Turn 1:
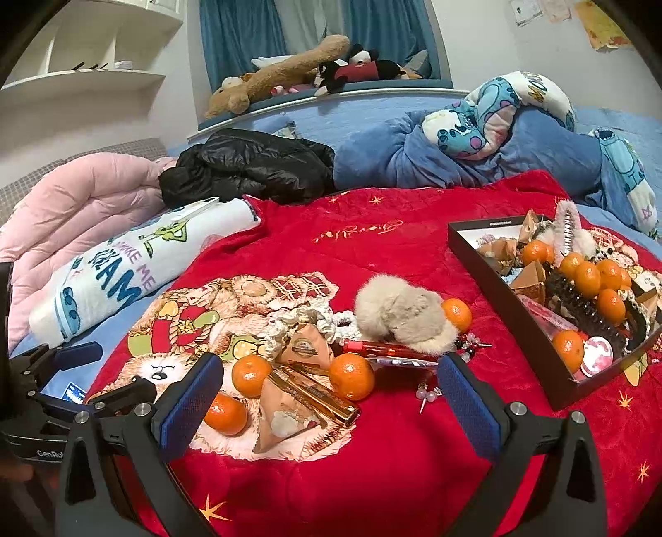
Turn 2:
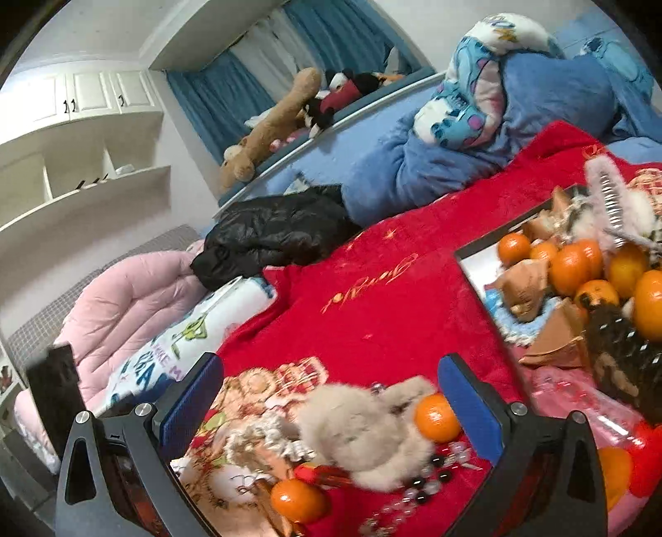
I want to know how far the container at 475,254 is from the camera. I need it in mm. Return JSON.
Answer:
{"result_mm": 265}
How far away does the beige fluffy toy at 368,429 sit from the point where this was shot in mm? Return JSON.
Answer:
{"result_mm": 129}
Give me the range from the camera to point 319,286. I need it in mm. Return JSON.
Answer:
{"result_mm": 568}
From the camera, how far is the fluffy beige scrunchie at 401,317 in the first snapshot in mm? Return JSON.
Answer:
{"result_mm": 197}
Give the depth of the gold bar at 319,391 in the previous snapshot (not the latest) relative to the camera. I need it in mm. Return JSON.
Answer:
{"result_mm": 192}
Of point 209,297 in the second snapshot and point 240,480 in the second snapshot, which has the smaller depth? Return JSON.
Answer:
{"result": "point 240,480 in the second snapshot"}
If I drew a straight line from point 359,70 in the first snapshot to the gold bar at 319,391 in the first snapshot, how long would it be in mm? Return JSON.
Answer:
{"result_mm": 1394}
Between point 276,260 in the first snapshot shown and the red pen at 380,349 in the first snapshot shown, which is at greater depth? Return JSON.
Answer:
{"result": "point 276,260 in the first snapshot shown"}
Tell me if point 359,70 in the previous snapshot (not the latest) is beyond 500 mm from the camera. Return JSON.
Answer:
{"result": true}
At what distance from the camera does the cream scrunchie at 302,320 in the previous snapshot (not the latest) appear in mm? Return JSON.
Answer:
{"result_mm": 218}
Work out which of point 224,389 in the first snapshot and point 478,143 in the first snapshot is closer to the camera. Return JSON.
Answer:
{"result": "point 224,389 in the first snapshot"}
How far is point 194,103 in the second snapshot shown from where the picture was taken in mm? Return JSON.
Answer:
{"result_mm": 1436}
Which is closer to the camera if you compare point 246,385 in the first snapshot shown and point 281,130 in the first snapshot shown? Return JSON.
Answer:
{"result": "point 246,385 in the first snapshot shown"}
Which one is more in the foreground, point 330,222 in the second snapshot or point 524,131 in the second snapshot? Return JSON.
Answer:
{"result": "point 524,131 in the second snapshot"}
